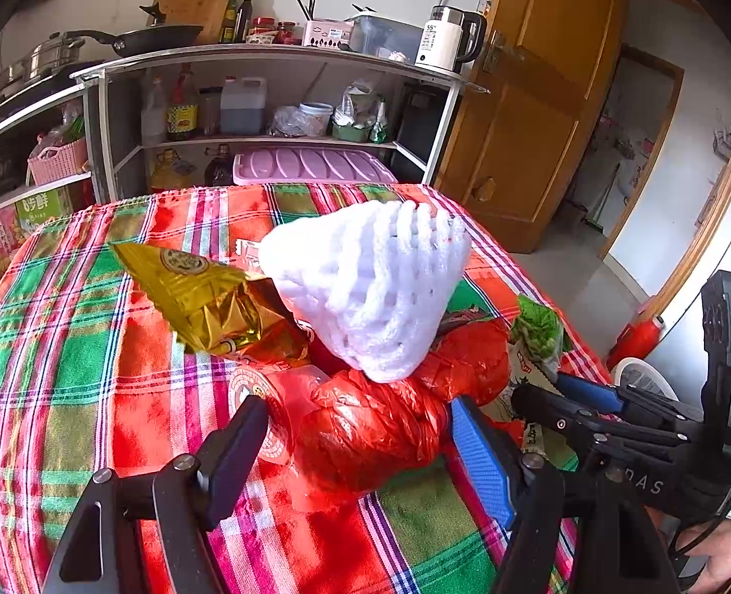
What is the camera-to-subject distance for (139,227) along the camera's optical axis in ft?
0.789

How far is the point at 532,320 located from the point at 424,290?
14.7cm

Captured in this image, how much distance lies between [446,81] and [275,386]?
973 mm

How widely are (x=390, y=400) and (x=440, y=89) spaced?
136.3cm

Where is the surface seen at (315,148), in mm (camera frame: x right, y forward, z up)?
(-195, 1120, 595)

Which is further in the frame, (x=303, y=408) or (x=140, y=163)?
(x=140, y=163)

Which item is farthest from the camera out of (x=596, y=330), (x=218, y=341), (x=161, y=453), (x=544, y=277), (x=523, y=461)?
(x=544, y=277)

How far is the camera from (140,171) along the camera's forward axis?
0.860m

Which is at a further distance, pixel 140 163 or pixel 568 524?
pixel 140 163

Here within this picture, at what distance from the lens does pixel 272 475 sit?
0.406 ft

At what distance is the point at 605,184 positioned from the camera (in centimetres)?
261.4

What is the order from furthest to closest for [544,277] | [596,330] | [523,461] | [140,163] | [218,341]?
[544,277] → [596,330] → [140,163] → [218,341] → [523,461]

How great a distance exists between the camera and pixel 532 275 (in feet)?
4.703

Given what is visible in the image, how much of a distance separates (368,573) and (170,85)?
47.60 inches

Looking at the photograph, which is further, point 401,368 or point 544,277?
point 544,277

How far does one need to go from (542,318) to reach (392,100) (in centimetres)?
124.1

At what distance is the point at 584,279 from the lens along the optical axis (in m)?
1.626

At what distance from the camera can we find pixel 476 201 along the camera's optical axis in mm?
1226

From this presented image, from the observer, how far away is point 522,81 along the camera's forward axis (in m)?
0.852

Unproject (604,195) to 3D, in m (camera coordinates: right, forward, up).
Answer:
(2.843, 2.717, 1.275)

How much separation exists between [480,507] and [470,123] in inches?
46.26

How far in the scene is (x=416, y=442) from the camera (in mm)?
103

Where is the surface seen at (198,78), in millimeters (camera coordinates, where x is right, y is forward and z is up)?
(-579, 764, 787)
